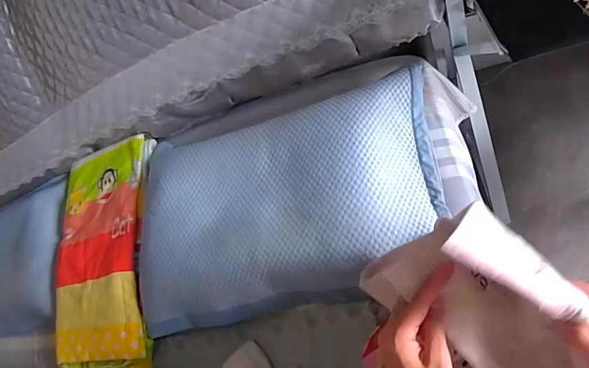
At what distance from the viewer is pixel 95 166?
1.087 m

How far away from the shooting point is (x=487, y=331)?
1.200ft

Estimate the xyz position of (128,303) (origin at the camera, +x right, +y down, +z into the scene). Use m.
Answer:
(-0.377, 0.253, 0.871)

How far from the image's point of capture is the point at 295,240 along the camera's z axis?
0.740 metres

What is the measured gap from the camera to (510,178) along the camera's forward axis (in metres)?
1.160

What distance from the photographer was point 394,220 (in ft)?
2.330

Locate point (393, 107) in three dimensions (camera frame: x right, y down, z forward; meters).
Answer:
(0.186, -0.146, 0.802)

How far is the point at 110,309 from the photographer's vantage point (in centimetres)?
86.7

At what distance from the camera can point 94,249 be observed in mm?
993

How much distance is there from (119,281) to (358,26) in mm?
733

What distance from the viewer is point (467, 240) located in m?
0.324

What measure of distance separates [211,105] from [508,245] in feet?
2.578

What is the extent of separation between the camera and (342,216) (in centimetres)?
72.9

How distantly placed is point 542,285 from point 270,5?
69.9 cm

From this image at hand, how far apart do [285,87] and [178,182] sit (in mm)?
318

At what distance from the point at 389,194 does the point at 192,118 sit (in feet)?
1.721

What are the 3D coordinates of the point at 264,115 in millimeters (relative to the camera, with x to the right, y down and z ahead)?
(-73, -155, 1008)
